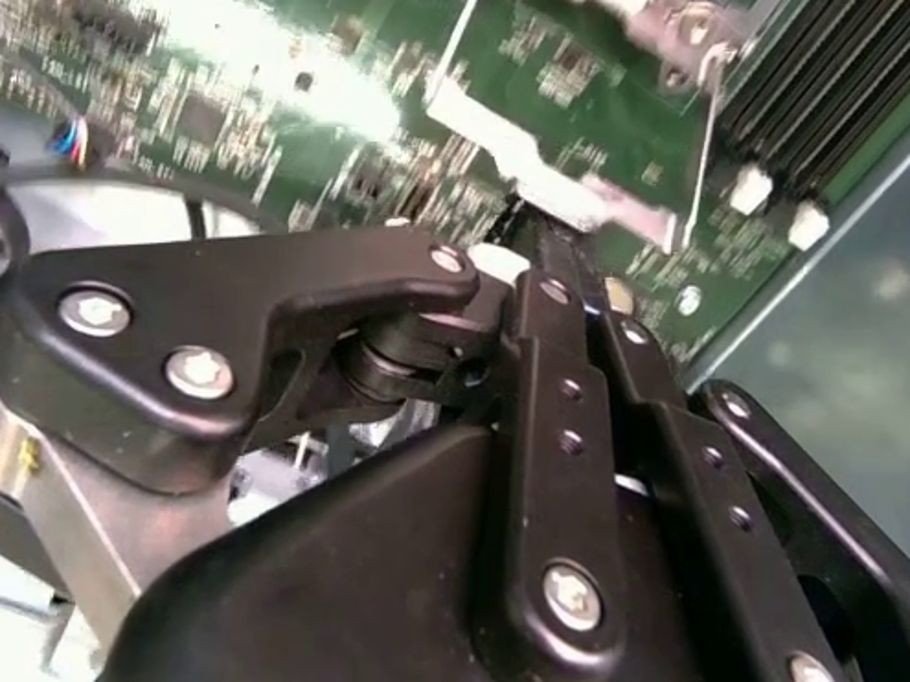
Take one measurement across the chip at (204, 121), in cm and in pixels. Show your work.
Physical size ~ 1.1 cm
Endpoints: (180, 109), (221, 129)
Size in the image = sqrt((221 - 180)**2 + (129 - 109)**2) = 46 px
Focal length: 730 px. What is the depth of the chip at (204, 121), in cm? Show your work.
Distance from the camera = focal length * physical size / size in the image = 730 * 1.1 / 46 = 17.5 cm
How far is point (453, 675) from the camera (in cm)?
6.1
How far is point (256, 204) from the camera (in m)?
0.194
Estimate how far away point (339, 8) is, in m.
0.178
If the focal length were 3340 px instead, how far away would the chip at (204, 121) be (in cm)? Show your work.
Distance from the camera = focal length * physical size / size in the image = 3340 * 1.1 / 46 = 79.9 cm
